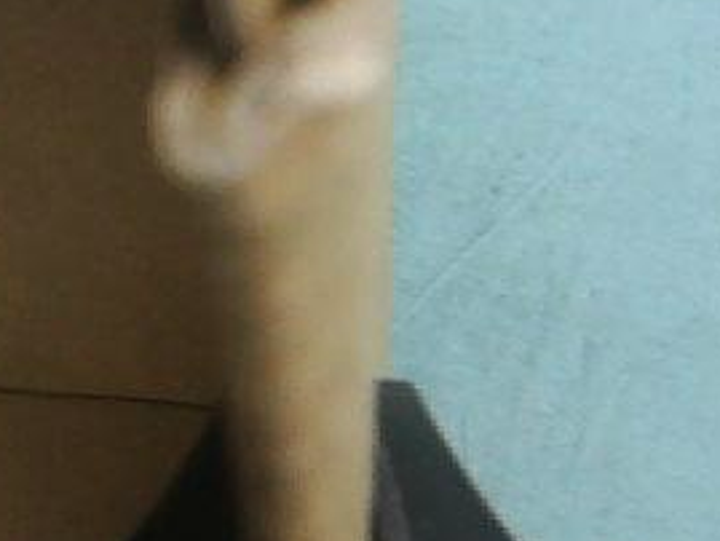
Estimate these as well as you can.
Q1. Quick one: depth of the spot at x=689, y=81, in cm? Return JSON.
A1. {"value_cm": 30.7}

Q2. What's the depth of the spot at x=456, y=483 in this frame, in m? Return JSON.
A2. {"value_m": 0.099}

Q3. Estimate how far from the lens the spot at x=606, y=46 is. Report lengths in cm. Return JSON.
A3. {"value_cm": 30.7}

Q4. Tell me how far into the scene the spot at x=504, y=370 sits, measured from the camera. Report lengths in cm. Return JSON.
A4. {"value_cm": 29.1}

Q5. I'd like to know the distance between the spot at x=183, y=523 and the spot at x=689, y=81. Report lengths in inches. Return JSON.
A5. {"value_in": 9.4}

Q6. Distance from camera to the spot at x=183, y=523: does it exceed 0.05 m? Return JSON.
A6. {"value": true}

